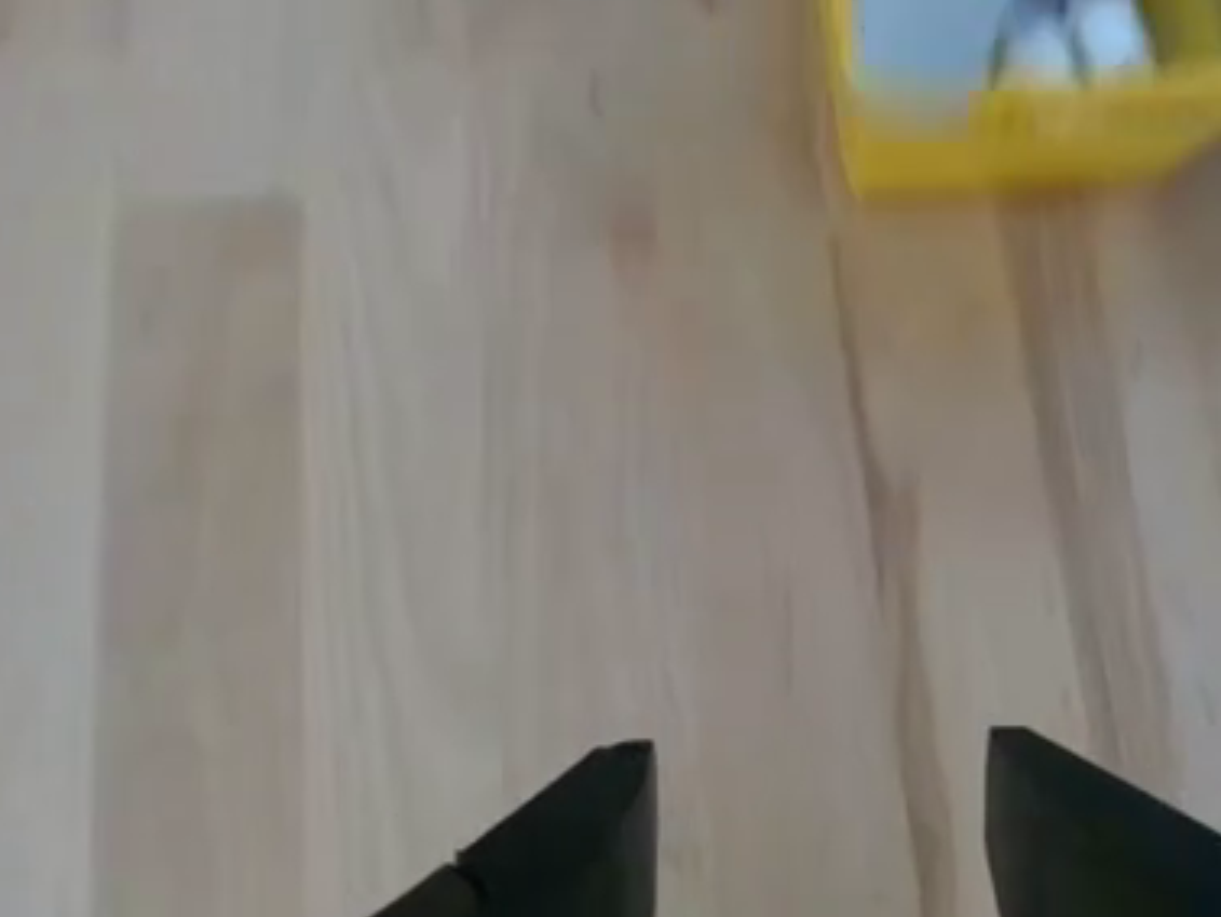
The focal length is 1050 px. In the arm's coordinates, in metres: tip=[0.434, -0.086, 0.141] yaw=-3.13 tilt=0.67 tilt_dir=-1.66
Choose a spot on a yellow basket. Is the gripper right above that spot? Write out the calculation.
Yellow basket: at (1093, 134)
Going straight down, the gripper lands at: (715, 851)
Gap right in the picture ≈ 0.088 m
Gap up in the picture ≈ 0.166 m
Picture right, in the arm's axes = (cos(yaw), sin(yaw)) = (cos(-3.13), sin(-3.13)) = (-1.000, -0.012)
Picture up, in the arm's axes = (-sin(yaw), cos(yaw)) = (0.012, -1.000)
Move = gap right × picture right + gap up × picture up = 0.088 × (-1.000, -0.012) + 0.166 × (0.012, -1.000) = (-0.086, -0.167) m
Target = tip + move = (0.434, -0.086) + (-0.086, -0.167) = (0.348, -0.253) m
Length of the move = √((-0.086)² + (-0.167)²) = 0.188 m
Lined up (within 0.02 m)? 0.188 ≥ 0.02, so no
